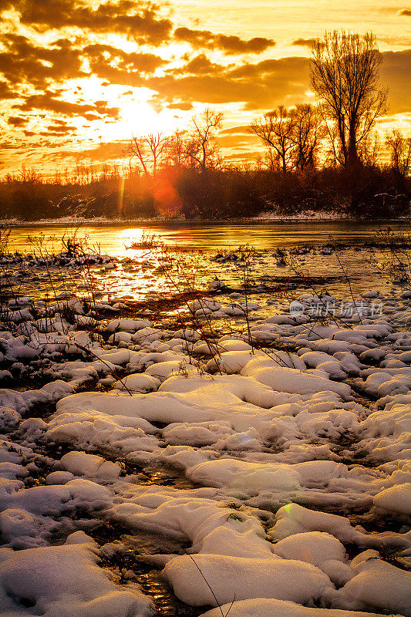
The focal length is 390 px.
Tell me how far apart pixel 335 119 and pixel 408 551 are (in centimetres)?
4513

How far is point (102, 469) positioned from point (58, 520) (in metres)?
0.47

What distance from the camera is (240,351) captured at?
4.64m

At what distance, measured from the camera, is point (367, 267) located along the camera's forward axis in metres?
10.6

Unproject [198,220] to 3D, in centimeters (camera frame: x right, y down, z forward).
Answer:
(-81, -1028, 4597)

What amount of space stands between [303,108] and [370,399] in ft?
172

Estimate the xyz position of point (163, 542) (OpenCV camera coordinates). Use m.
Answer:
(-0.22, 1.21, 2.05)

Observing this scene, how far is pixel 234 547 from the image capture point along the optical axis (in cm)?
189

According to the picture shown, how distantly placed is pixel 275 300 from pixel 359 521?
17.6ft

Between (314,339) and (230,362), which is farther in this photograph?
(314,339)

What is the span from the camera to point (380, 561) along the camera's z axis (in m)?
1.76

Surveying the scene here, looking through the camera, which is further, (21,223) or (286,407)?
(21,223)

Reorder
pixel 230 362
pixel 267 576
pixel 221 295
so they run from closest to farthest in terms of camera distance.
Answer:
pixel 267 576
pixel 230 362
pixel 221 295

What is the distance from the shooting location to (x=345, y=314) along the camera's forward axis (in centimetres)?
623

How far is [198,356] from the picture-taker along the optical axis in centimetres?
476

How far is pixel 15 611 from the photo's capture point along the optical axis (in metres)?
1.58

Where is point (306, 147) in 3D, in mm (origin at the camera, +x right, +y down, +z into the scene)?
(12624, -20093, 49344)

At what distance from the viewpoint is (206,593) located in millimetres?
1656

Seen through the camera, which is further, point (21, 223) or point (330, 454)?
point (21, 223)

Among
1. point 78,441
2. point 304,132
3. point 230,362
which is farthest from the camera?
point 304,132

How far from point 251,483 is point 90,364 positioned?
106 inches

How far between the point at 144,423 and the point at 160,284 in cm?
631

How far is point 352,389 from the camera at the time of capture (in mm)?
3805
